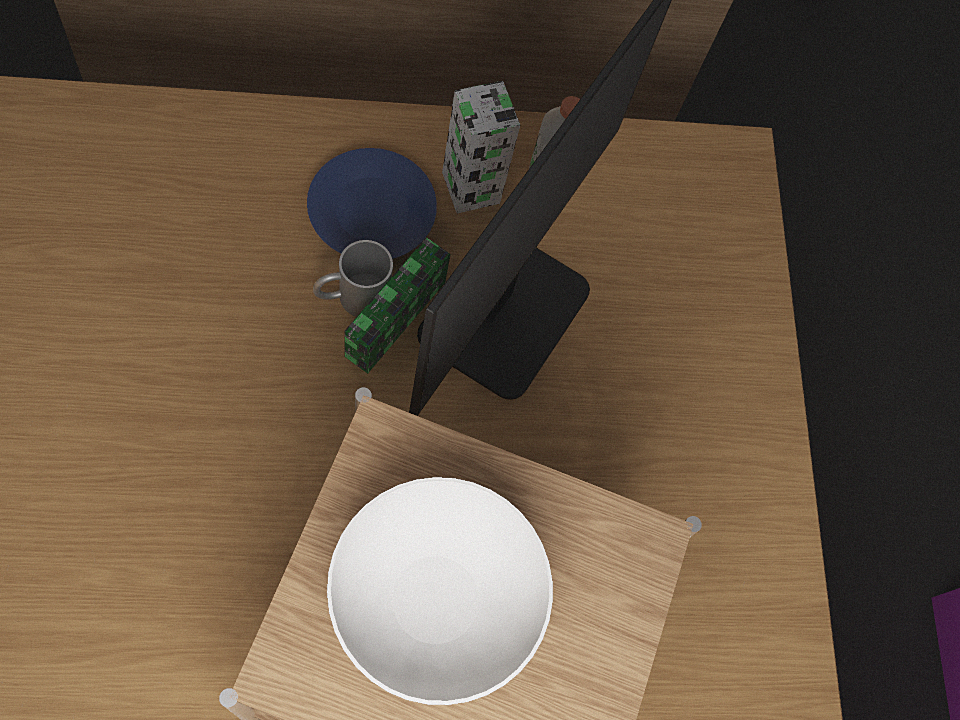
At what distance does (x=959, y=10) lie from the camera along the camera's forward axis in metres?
2.65

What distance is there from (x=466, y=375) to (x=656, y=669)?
450 millimetres

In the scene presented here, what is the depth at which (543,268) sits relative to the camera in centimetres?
153.4

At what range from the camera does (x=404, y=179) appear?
156.2 centimetres

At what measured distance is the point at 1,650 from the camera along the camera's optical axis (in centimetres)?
127.4

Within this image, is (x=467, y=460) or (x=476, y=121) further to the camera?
(x=476, y=121)

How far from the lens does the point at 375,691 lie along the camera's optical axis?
0.93 m

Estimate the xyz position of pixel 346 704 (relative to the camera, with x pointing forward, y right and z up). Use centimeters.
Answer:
(92.7, -11.4, -29.4)

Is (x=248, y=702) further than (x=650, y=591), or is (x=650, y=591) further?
(x=650, y=591)

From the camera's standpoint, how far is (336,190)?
1547 millimetres

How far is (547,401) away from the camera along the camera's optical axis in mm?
1470

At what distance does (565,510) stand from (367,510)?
7.72 inches

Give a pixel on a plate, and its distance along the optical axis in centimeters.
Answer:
(372, 201), 154.9 centimeters

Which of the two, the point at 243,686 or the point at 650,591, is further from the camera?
the point at 650,591

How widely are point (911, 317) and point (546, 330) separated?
1.16 meters

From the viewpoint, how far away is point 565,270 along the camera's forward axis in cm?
153.7

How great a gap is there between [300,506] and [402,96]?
1085 millimetres

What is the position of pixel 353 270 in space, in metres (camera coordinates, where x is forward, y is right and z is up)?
(1.486, -0.173, 0.122)
